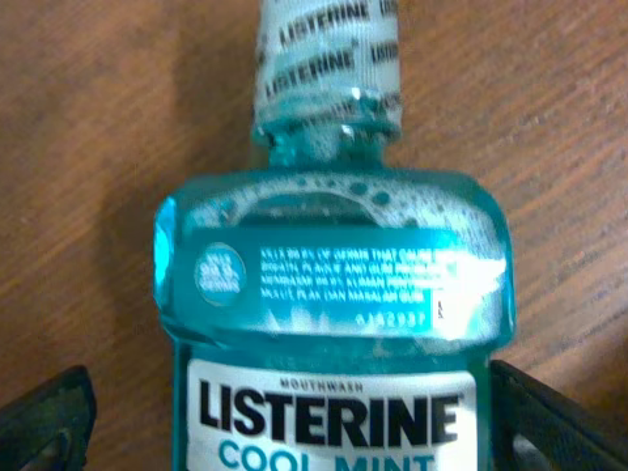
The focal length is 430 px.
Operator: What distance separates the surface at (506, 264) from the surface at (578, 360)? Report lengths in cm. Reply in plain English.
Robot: Between the surface at (506, 264) and the surface at (578, 360), the distance is 4.9 centimetres.
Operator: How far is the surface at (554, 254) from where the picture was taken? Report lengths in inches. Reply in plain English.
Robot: The estimated depth of the surface at (554, 254) from the camera is 4.4 inches.
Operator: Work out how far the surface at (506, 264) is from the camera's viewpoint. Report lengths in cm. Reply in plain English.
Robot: The surface at (506, 264) is at a depth of 8.1 centimetres.
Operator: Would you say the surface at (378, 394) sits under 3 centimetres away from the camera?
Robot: nope
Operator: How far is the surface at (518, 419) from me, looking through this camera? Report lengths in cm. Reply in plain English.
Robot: Measured from the camera, the surface at (518, 419) is 8.2 centimetres away.
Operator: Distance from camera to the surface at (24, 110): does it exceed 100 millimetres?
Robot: yep
